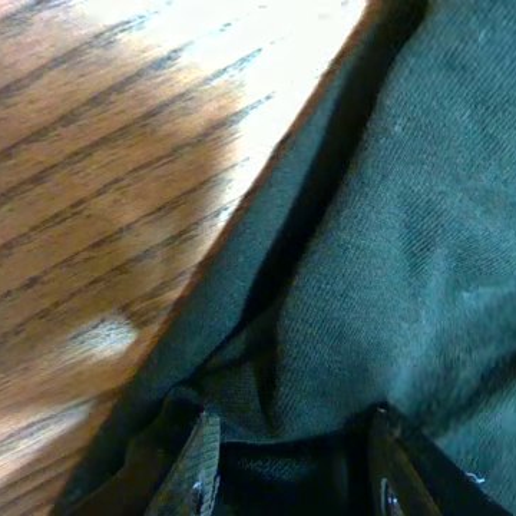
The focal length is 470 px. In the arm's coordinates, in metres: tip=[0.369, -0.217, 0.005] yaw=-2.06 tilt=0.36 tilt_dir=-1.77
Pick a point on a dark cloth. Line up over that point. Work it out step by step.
Dark cloth: pixel (482, 270)
Spot straight below the gripper: (292, 423)
Gap right in the image ≈ 0.043 m
Gap up in the image ≈ 0.028 m
Image right, in the arm's axes = (cos(yaw), sin(yaw)) = (cos(-2.06), sin(-2.06)) = (-0.470, -0.883)
Image up, in the arm's axes = (-sin(yaw), cos(yaw)) = (0.883, -0.470)
Move = gap right * image right + gap up * image up = 0.043 * (-0.470, -0.883) + 0.028 * (0.883, -0.470) = (0.005, -0.051) m
Goal = tip + move = (0.369, -0.217) + (0.005, -0.051) = (0.374, -0.268) m
Length of the move = sqrt(0.005^2 + (-0.051)^2) = 0.051 m
Lined up before the move (within 0.02 m)? 0.051 >= 0.02, so no
